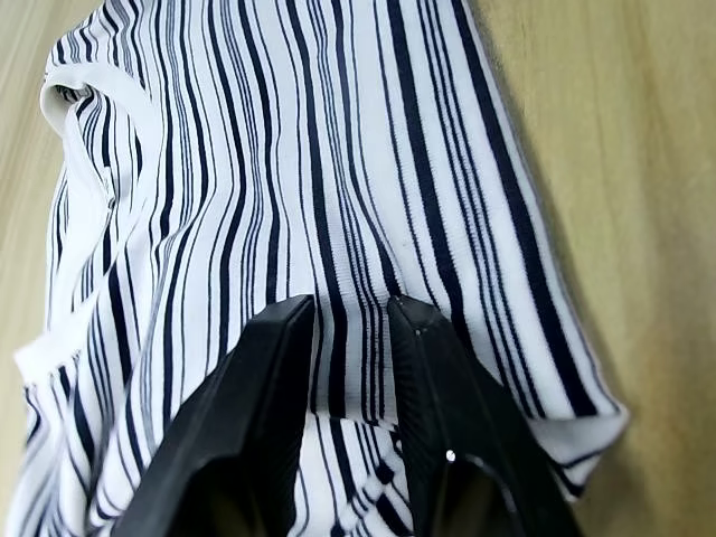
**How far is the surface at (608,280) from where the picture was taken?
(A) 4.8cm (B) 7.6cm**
(B)

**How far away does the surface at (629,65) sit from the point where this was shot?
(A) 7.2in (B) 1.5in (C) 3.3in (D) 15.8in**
(C)

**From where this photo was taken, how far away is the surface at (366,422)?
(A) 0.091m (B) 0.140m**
(A)

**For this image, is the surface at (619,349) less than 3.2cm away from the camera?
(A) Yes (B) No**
(B)

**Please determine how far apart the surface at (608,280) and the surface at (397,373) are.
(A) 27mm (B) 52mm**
(B)

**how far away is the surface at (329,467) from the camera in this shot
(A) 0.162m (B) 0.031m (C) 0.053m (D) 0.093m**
(D)

